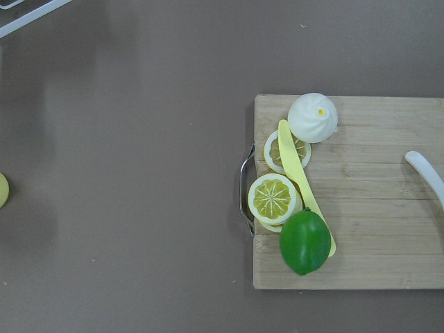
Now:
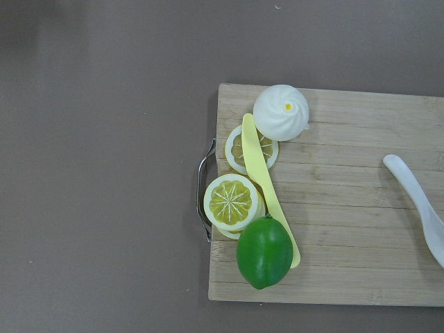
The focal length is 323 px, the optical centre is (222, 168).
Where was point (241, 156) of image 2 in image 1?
[278, 158]
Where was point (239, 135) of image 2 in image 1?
[276, 139]
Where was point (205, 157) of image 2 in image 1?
[245, 160]
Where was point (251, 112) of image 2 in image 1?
[286, 119]
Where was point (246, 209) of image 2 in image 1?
[286, 205]
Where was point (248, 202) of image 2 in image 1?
[287, 198]
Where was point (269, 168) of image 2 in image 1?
[304, 167]
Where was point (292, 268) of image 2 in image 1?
[329, 256]
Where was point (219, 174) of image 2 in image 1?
[259, 174]
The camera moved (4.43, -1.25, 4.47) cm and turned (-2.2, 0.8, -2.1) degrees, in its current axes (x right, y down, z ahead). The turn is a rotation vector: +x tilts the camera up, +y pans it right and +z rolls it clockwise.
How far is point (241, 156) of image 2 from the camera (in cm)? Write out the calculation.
In image 1: (278, 158)
Lens distortion: small
With the camera's turn undone = (278, 158) rotated by (2.2, -0.8, 2.1) degrees = (274, 148)
Disparity in x = 274 − 241 = 33 px
Pixels from centre = 274 − 222 = 52 px
Depth = (focal length × move right − pixels from centre × move ahead) ÷ disparity = (323 × 4.43 − 52 × 4.47) ÷ 33 = (1430.89 − 232.44) ÷ 33 = 1198.45 ÷ 33 = 36.3 cm
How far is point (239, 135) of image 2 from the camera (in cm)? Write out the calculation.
In image 1: (276, 139)
Lens distortion: small
With the camera's turn undone = (276, 139) rotated by (2.2, -0.8, 2.1) degrees = (273, 128)
Disparity in x = 273 − 239 = 34 px
Pixels from centre = 273 − 222 = 51 px
Depth = (focal length × move right − pixels from centre × move ahead) ÷ disparity = (323 × 4.43 − 51 × 4.47) ÷ 34 = (1430.89 − 227.97) ÷ 34 = 1202.92 ÷ 34 = 35.4 cm
